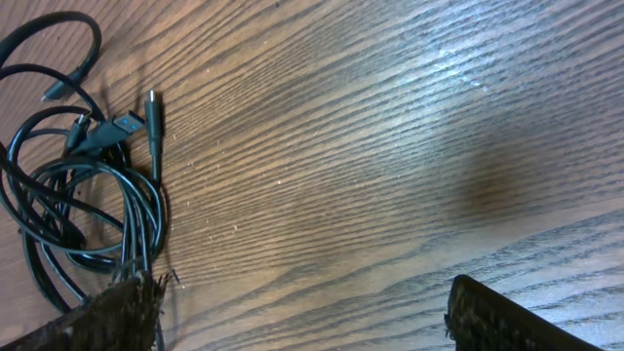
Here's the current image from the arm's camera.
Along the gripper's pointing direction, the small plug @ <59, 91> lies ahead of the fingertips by 17 cm.
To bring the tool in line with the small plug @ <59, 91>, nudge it left.
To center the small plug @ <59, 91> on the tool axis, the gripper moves 19 cm to the left and 3 cm up.
